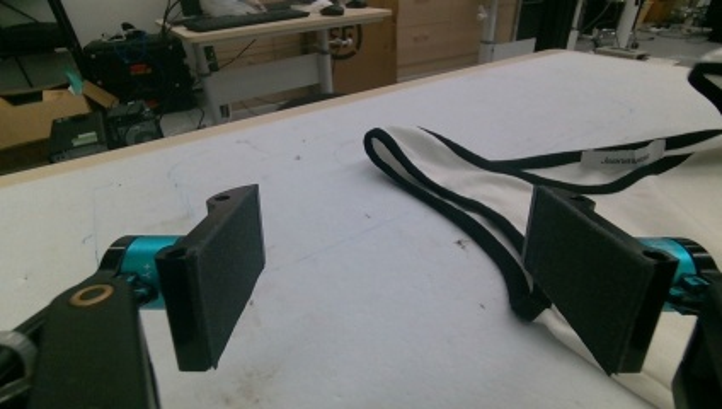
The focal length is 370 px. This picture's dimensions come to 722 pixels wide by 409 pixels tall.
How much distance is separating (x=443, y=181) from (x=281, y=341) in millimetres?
159

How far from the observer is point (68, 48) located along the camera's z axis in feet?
6.016

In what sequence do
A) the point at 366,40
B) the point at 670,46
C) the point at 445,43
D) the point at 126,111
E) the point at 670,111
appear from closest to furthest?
the point at 670,111, the point at 126,111, the point at 366,40, the point at 445,43, the point at 670,46

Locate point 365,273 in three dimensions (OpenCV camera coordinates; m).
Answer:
(0.003, 0.035, 0.186)

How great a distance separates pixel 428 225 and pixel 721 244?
0.492 feet

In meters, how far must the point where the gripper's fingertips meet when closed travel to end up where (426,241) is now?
0.098

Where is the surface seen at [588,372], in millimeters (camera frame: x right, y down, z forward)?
(86, 63, 137)

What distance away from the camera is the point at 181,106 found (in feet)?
6.671

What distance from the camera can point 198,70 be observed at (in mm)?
1500

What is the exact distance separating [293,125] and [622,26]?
11.717ft

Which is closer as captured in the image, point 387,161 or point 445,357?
point 445,357

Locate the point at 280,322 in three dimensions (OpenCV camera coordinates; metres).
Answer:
(-0.035, 0.052, 0.161)

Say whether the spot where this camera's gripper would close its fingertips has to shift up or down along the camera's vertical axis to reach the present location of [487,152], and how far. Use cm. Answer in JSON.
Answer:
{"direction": "up", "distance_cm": 4.8}

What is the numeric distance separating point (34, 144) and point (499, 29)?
2411mm

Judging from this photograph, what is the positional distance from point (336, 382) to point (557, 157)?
9.28 inches

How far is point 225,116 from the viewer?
1684 mm

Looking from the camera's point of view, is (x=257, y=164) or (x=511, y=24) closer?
(x=257, y=164)

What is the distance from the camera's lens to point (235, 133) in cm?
35.0

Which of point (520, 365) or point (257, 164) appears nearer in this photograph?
point (520, 365)

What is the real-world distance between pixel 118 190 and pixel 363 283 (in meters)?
0.206

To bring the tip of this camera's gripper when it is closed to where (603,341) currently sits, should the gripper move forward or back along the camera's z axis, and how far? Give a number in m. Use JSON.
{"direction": "back", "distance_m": 0.036}

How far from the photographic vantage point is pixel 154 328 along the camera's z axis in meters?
0.161

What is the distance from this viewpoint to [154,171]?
0.292 meters

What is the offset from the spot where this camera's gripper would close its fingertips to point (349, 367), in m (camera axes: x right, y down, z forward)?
(-0.014, 0.056, 0.029)

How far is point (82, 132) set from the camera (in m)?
1.156

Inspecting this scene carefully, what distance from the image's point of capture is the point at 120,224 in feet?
0.759

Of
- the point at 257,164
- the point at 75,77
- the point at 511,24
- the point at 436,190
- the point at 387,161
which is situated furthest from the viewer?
the point at 511,24
